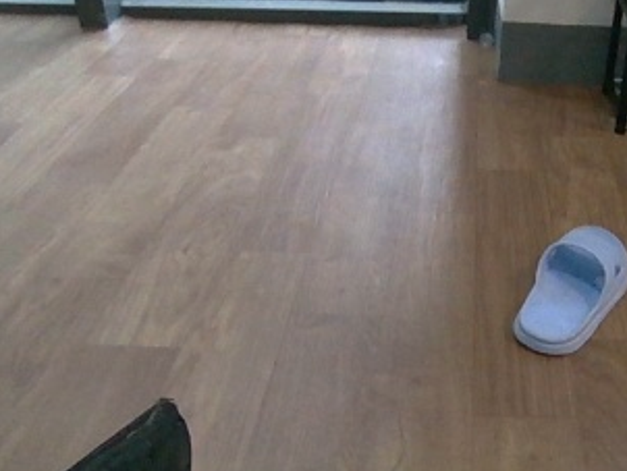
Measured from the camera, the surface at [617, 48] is 1.5 m away.
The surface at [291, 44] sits 1.8 m from the camera.
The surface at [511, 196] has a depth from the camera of 1.2 m.
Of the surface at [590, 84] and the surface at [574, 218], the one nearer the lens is the surface at [574, 218].
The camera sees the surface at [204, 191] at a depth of 1.3 m.
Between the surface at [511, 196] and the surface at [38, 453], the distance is 0.7 m.
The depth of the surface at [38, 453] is 0.8 m.
